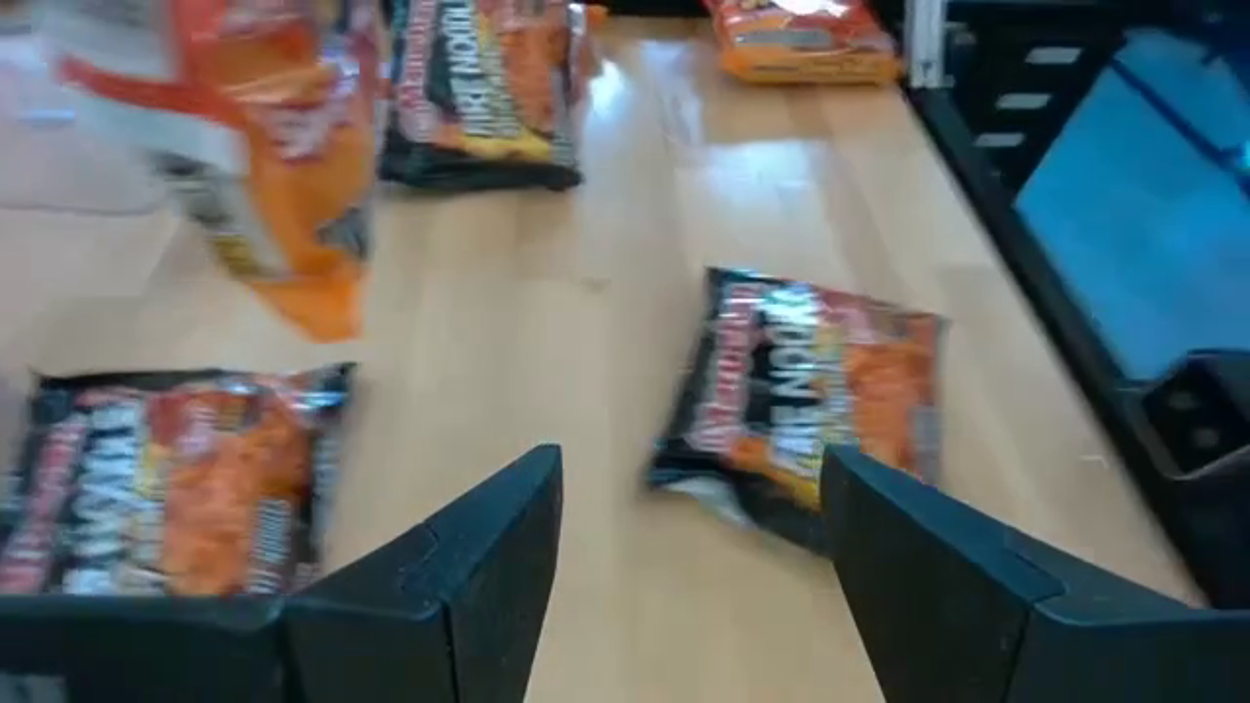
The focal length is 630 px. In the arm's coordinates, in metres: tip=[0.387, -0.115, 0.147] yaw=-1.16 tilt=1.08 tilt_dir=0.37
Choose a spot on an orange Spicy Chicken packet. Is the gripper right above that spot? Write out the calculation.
Orange Spicy Chicken packet: at (791, 40)
Spot straight below the gripper: (629, 694)
Gap right in the picture ~ 0.111 m
Gap up in the picture ~ 0.409 m
Picture right, in the arm's axes = (cos(yaw), sin(yaw)) = (cos(-1.16), sin(-1.16)) = (0.399, -0.917)
Picture up, in the arm's axes = (-sin(yaw), cos(yaw)) = (0.917, 0.399)
Move = gap right * picture right + gap up * picture up = 0.111 * (0.399, -0.917) + 0.409 * (0.917, 0.399) = (0.419, 0.061) m
Target = tip + move = (0.387, -0.115) + (0.419, 0.061) = (0.806, -0.054) m
Length of the move = sqrt(0.419**2 + 0.061**2) = 0.423 m
Lined up (within 0.02 m)? 0.423 >= 0.02, so no
